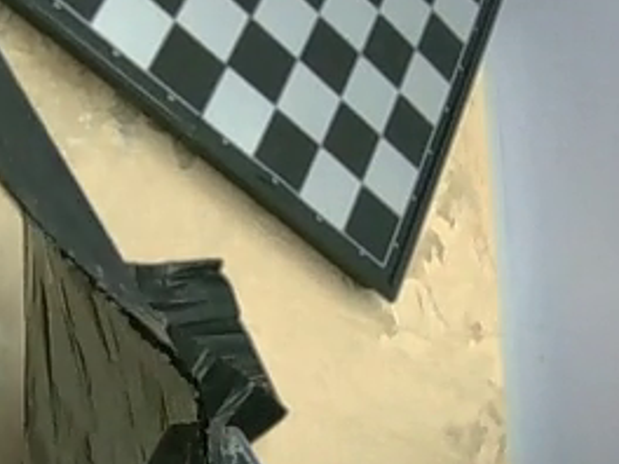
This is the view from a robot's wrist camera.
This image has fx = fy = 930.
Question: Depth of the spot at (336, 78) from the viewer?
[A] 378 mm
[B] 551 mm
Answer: B

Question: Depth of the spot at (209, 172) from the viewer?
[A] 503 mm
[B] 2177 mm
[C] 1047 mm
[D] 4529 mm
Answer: A

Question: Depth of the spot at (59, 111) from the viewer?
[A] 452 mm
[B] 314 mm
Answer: A

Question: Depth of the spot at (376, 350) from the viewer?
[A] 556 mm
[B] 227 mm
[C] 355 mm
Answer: A

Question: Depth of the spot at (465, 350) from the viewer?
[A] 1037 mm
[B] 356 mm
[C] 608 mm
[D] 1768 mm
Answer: C

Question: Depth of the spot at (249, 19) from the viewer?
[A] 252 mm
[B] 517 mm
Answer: B

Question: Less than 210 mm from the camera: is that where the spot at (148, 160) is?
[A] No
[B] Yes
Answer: A

